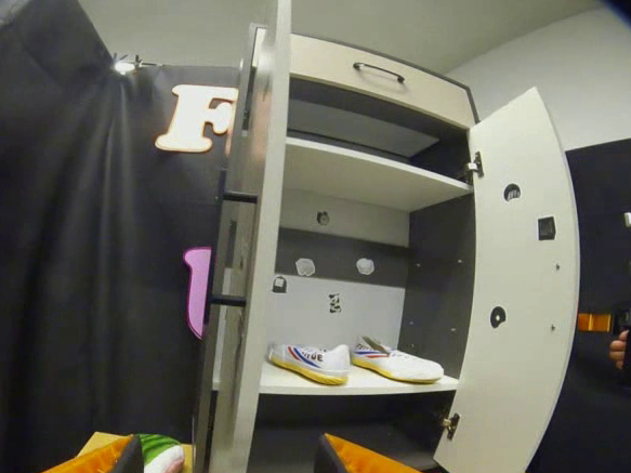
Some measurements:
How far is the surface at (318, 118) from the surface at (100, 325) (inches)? 31.9 in
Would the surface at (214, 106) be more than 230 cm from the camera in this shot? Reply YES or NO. NO
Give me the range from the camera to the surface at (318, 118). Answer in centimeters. 75.8 cm
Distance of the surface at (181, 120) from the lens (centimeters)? 101.9 cm
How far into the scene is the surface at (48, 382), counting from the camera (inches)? 22.4 in
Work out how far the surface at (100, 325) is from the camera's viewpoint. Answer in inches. 29.6 in
